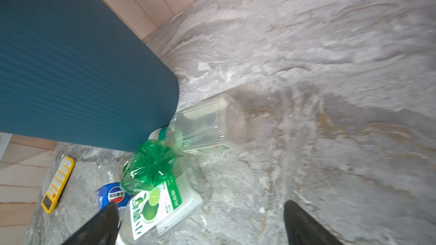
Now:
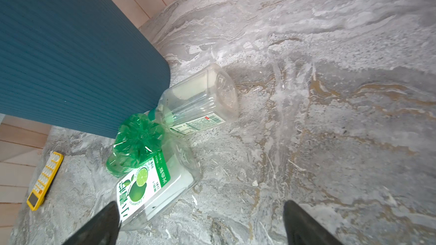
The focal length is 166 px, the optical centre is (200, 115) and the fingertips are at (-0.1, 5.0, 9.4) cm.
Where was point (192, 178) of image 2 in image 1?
[202, 199]
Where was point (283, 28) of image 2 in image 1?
[292, 55]
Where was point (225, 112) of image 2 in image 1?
[234, 140]
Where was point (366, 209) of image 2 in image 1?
out of view
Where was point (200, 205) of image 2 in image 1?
[209, 225]
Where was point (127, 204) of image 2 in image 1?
[140, 222]
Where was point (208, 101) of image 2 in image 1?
[219, 133]
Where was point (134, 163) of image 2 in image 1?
[148, 187]
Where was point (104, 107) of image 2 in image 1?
[117, 127]
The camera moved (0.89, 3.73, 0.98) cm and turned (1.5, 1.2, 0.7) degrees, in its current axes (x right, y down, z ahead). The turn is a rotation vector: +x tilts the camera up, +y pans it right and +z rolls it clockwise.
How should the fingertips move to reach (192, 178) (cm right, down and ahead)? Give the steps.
In image 1: (202, 199)
Lens distortion: small
Without the rotation = (202, 199) rotated by (-1.5, -1.2, -0.7) degrees = (200, 205)
Parallax in y = 205 - 178 = 27 px
Pixels from centre = 205 - 115 = 90 px
Depth = (focal length * move down - pixels from centre * move ahead) / parallax = (166 * 3.73 - 90 * 0.98) / 27 = (619.18 - 88.2) / 27 = 530.98 / 27 = 19.7 cm
Right of the camera ~ -0.9 cm
Down from the camera ~ 7.0 cm
From the fingertips = (right, down, depth) - fingertips = (-0.9, 7.0, 19.7) - (-0.1, 5.0, 9.4) = (-0.8, 2.0, 10.3) cm
Between the fingers? no
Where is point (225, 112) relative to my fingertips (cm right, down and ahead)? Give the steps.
In image 1: (234, 140)
Lens distortion: small
Without the rotation = (234, 140) rotated by (-1.5, -1.2, -0.7) degrees = (231, 144)
Parallax in y = 144 - 112 = 32 px
Pixels from centre = 144 - 115 = 29 px
Depth = (focal length * move down - pixels from centre * move ahead) / parallax = (166 * 3.73 - 29 * 0.98) / 32 = (619.18 - 28.42) / 32 = 590.76 / 32 = 18.5 cm
Right of the camera = (x - centre x) * depth / focal length = (225 - 200) * 18.5 / 166 = 2.8 cm
Down from the camera = (y - centre y) * depth / focal length = (112 - 115) * 18.5 / 166 = -0.3 cm
From the fingertips = (right, down, depth) - fingertips = (2.8, -0.3, 18.5) - (-0.1, 5.0, 9.4) = (2.9, -5.3, 9.1) cm
Between the fingers? no
